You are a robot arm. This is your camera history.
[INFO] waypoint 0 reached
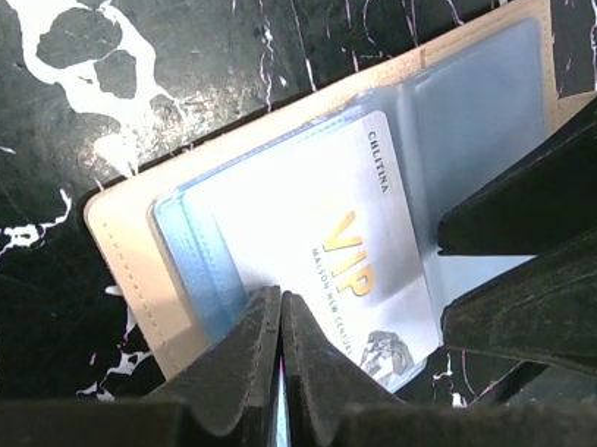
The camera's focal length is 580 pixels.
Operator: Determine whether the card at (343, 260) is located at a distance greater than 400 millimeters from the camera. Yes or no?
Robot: No
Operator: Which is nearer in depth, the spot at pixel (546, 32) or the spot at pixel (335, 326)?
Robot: The spot at pixel (335, 326)
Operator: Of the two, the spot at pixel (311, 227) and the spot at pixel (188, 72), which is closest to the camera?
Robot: The spot at pixel (188, 72)
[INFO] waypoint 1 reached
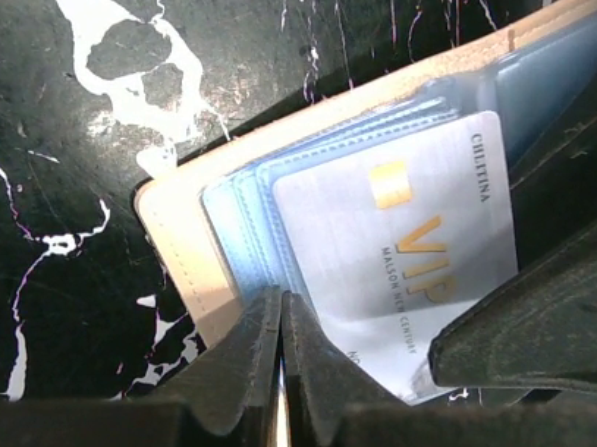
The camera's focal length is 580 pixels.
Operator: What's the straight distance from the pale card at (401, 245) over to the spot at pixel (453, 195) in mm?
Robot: About 17 millimeters
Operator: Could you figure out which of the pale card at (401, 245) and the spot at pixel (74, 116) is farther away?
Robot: The pale card at (401, 245)
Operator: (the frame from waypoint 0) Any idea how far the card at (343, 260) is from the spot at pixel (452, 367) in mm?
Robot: About 89 millimeters
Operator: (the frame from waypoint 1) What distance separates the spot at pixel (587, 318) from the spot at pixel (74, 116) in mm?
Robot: About 116 millimeters
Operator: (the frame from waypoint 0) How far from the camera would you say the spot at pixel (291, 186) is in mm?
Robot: About 150 millimeters
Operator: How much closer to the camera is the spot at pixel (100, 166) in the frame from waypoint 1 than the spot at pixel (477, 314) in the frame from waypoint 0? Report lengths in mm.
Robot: 22 millimeters
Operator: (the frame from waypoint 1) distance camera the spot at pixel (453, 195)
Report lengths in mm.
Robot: About 135 millimeters
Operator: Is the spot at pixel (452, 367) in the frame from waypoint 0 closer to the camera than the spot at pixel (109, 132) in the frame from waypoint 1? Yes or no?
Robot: No
